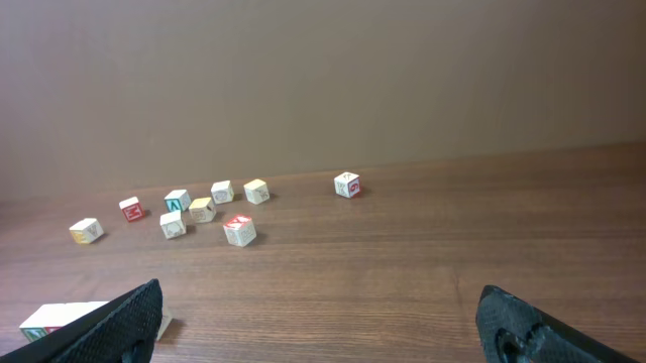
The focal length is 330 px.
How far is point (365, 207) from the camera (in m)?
0.497
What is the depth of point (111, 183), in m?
0.731
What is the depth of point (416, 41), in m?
0.525
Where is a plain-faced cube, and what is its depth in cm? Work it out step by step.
Pixel: (346, 182)
Endpoints: (334, 184), (359, 184)
Apparent size = 359 - 334 = 25 px
Actual size: about 4.1 cm
Depth = focal length * actual size / apparent size = 330 * 4.1 / 25 = 54.1 cm
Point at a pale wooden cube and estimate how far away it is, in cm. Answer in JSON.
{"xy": [256, 191], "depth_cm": 55.4}
